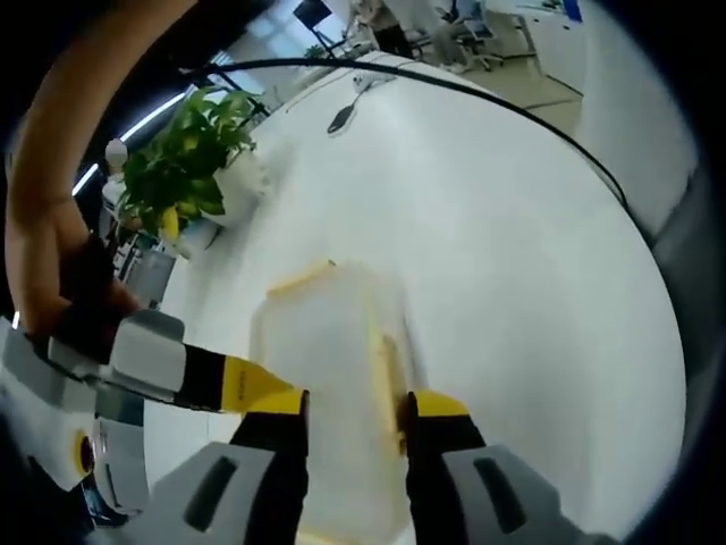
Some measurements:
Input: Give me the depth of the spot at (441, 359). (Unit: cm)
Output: The depth is 16.1 cm.
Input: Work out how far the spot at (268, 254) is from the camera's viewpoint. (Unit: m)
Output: It's roughly 0.352 m from the lens.
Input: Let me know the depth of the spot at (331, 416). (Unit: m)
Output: The depth is 0.168 m.
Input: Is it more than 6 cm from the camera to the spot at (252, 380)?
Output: Yes.
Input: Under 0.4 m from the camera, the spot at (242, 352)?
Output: Yes.
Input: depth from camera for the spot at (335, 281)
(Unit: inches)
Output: 9.8 in from the camera.
